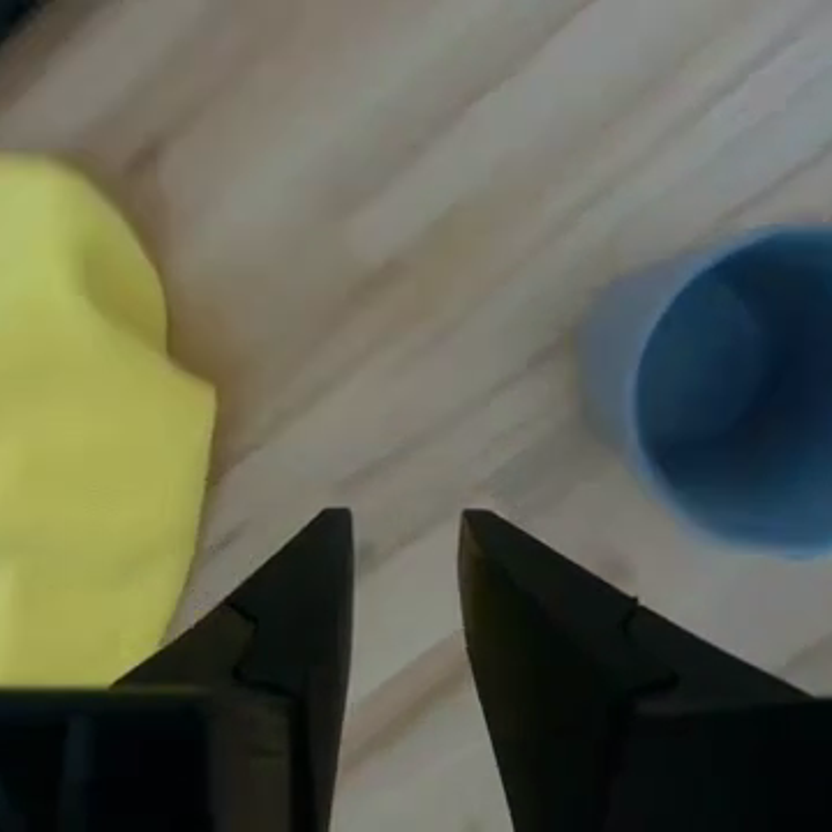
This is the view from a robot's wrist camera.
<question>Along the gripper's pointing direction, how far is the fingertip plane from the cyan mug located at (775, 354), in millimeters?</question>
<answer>170</answer>
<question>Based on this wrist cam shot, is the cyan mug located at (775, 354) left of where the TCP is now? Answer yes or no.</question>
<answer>no</answer>
